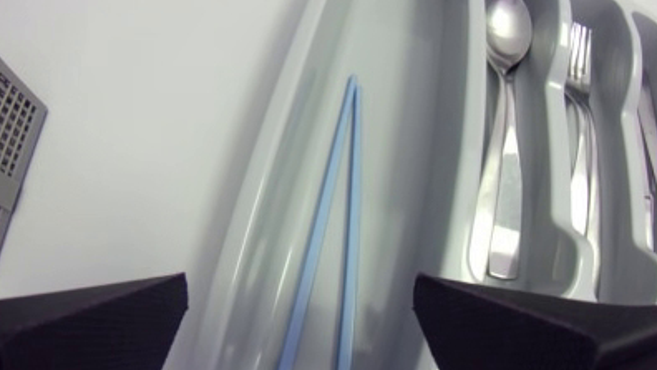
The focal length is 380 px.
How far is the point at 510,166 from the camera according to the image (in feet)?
0.650

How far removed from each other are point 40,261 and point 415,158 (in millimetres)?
229

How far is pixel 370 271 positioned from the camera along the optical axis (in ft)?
0.588

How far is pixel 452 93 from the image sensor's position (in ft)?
0.604

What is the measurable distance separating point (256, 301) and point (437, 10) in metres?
0.226

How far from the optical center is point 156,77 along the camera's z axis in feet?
0.734

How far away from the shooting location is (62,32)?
245 mm

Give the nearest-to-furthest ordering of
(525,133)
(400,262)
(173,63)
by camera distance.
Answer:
(400,262) → (525,133) → (173,63)

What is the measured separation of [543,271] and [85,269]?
0.239 m

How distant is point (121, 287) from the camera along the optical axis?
71mm

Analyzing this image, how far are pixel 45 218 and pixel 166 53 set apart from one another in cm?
13.6

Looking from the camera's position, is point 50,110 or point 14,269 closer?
point 14,269

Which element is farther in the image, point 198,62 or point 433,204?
point 198,62

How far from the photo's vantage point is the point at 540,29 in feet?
0.695

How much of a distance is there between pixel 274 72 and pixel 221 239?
107 mm

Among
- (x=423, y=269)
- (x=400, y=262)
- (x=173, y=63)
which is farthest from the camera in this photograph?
(x=173, y=63)

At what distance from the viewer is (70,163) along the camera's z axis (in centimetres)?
19.9

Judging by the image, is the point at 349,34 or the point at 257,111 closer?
the point at 257,111

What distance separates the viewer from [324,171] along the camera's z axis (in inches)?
7.81

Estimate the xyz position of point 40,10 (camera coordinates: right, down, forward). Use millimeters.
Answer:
(-278, -173, 260)

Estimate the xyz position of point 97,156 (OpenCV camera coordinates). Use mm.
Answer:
(-142, -18, 201)

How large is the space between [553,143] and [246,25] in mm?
209

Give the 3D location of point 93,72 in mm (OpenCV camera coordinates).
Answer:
(-169, -83, 227)
